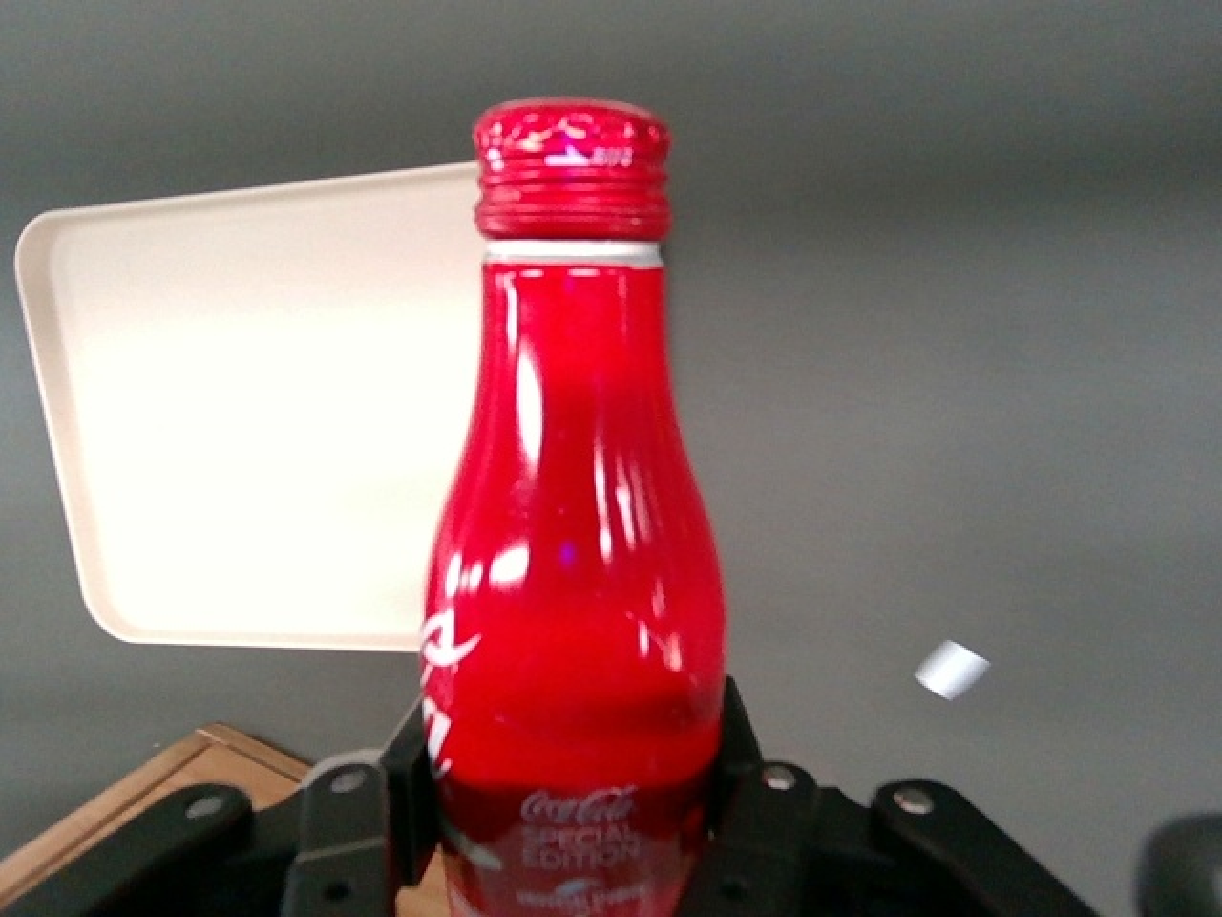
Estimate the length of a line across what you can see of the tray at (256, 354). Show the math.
Real span ≈ 26.7 cm
Opposite edges: (242, 191), (295, 646)
Span in pixels = √((295 − 242)² + (646 − 191)²) = 458 px
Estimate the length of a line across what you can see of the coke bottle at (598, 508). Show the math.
Real span ≈ 4.3 cm
Opposite edges: (445, 508), (703, 508)
Span in pixels = 703 − 445 = 258 px
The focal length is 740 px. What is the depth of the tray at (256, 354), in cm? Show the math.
Distance from the camera = focal length × real span ÷ span in pixels = 740 × 26.7 ÷ 458 = 43.1 cm
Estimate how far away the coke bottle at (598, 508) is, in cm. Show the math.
Distance from the camera = focal length × real span ÷ span in pixels = 740 × 4.3 ÷ 258 = 12.3 cm
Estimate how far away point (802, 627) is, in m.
0.392
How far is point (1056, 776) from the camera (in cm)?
38.2
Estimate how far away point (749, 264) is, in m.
0.367
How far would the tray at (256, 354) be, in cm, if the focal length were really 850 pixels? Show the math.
Distance from the camera = focal length × real span ÷ span in pixels = 850 × 26.7 ÷ 458 = 49.6 cm
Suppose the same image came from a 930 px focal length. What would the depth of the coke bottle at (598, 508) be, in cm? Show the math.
Distance from the camera = focal length × real span ÷ span in pixels = 930 × 4.3 ÷ 258 = 15.5 cm
